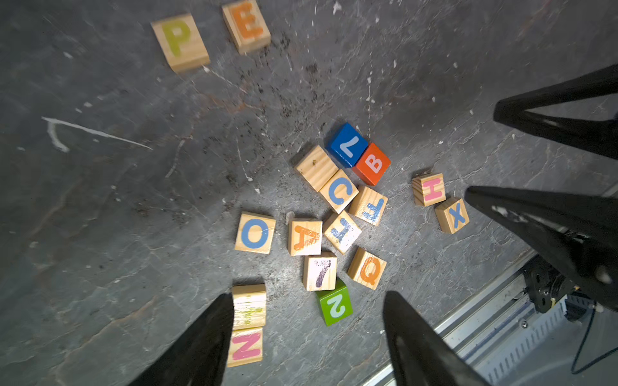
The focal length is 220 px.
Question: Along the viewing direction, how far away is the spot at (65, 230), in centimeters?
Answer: 16.2 cm.

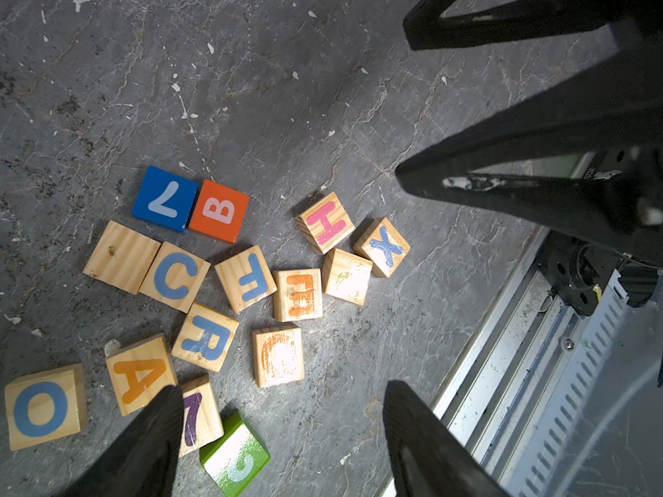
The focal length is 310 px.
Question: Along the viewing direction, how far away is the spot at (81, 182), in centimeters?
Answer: 16.0 cm.

